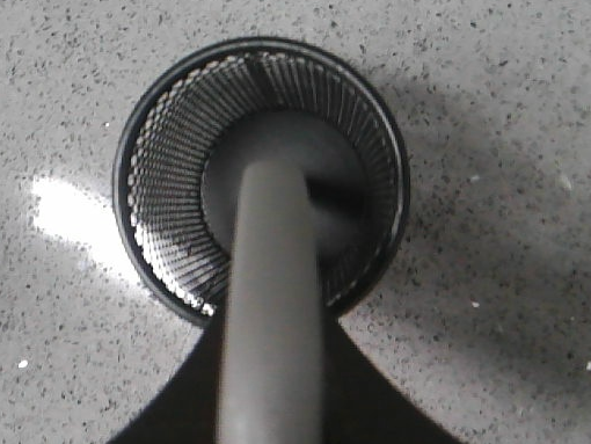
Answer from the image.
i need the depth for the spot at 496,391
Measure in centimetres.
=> ~26.3 centimetres
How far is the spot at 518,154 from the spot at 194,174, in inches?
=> ~5.8 inches
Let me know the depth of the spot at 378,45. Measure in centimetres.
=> ~26.7 centimetres
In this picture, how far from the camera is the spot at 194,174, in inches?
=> ~9.4 inches
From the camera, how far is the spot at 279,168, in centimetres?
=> ~12.0 centimetres
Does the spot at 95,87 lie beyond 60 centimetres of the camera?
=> No
